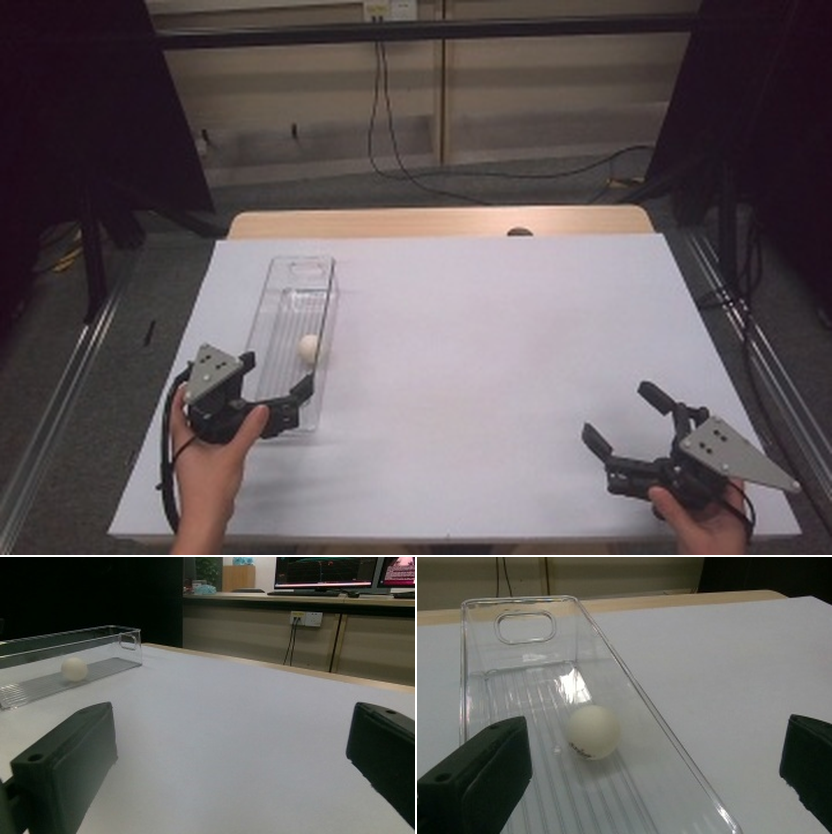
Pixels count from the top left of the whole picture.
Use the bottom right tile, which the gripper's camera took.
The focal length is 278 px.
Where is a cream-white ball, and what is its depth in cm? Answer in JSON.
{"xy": [594, 732], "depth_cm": 19.4}
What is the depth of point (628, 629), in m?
0.39
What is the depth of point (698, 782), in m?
0.13
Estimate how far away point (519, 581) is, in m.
1.36
